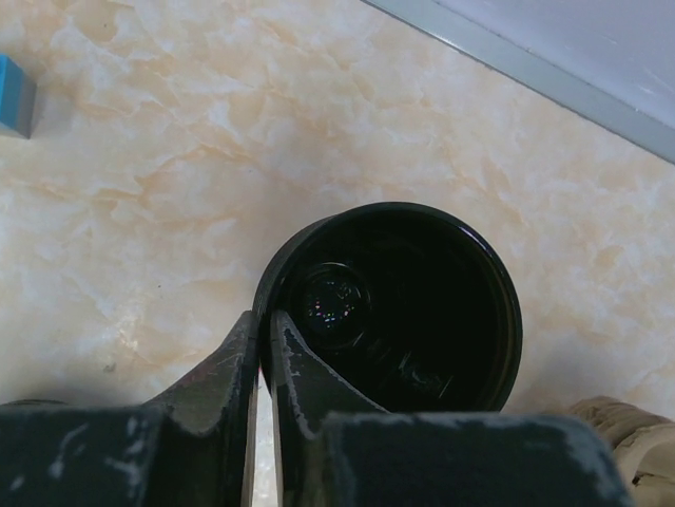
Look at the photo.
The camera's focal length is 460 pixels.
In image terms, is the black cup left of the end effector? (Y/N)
N.
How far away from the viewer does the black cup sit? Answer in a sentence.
From the viewpoint of this photo, the black cup is 199 mm away.
